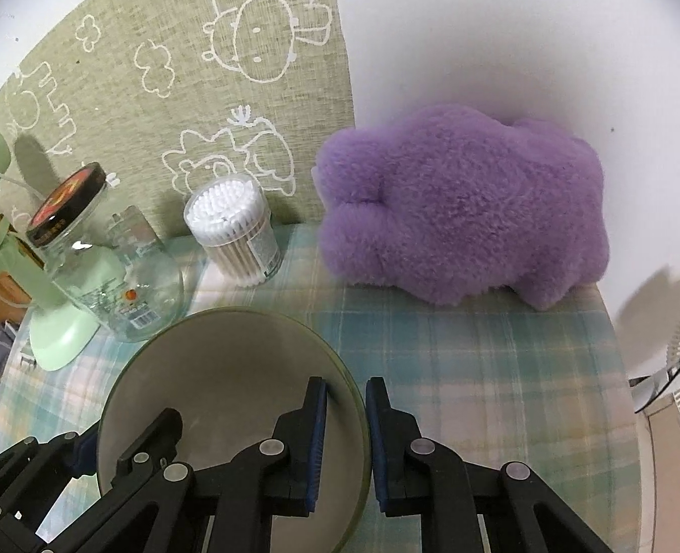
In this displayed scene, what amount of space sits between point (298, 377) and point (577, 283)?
0.672 ft

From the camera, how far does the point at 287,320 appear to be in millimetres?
128

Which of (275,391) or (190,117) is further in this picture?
(190,117)

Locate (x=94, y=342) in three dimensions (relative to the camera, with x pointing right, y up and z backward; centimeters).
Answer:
(-24.3, -5.8, -23.1)

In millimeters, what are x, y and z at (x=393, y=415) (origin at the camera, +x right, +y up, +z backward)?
(17, -44, -91)

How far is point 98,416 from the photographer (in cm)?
18.2

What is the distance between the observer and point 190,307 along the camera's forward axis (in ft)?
0.784

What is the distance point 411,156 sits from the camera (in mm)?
174

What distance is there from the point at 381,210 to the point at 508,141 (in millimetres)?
92

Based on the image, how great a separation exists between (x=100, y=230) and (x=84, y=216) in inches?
0.58

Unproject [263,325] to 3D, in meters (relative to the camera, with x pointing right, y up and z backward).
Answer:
(-0.034, -0.021, -0.134)

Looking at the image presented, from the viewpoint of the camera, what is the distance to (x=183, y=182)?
0.260m

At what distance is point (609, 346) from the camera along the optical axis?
0.165 meters

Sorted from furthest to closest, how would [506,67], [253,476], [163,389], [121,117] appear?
1. [121,117]
2. [506,67]
3. [163,389]
4. [253,476]

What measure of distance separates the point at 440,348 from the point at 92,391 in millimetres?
291

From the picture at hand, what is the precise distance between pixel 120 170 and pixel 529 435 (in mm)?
406

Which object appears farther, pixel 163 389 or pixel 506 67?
pixel 506 67

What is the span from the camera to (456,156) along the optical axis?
159 millimetres

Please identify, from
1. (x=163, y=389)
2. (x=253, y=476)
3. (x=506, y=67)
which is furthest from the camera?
(x=506, y=67)

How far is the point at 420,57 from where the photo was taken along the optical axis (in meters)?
0.167

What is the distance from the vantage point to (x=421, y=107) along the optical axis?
19.7 centimetres

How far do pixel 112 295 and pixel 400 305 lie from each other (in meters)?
0.205
